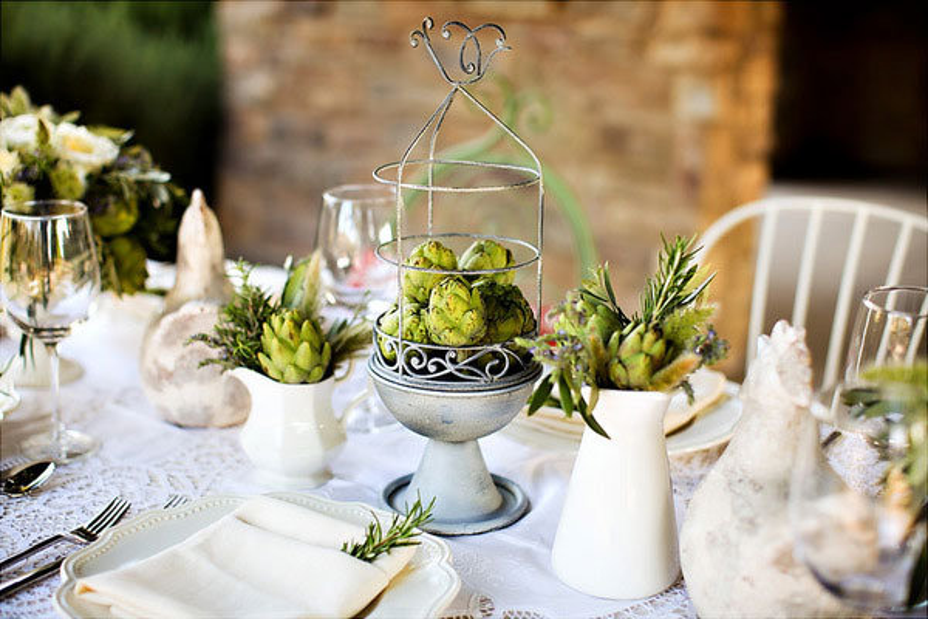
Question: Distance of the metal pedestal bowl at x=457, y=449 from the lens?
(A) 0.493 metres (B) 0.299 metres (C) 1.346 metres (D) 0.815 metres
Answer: C

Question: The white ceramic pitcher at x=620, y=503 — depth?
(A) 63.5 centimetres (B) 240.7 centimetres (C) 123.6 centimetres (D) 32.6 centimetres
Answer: C

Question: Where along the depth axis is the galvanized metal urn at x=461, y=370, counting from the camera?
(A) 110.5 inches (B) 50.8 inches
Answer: B

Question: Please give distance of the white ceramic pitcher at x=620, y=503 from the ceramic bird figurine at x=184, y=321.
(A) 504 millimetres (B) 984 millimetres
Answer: A

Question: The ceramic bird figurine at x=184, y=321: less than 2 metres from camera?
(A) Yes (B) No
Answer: A

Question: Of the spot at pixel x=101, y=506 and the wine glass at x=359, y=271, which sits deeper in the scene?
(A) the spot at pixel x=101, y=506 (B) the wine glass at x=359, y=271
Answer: B

